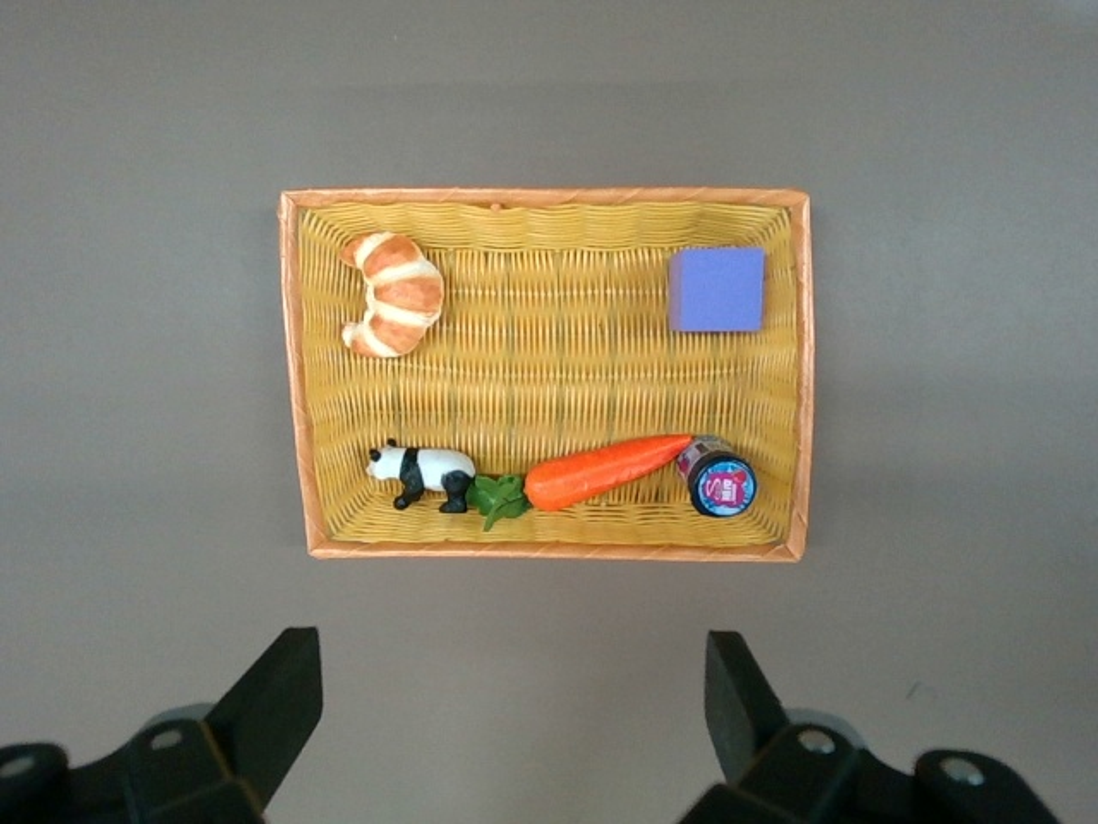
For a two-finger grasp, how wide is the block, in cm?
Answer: 6.8
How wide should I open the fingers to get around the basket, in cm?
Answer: 27.7
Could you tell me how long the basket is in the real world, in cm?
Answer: 39.5
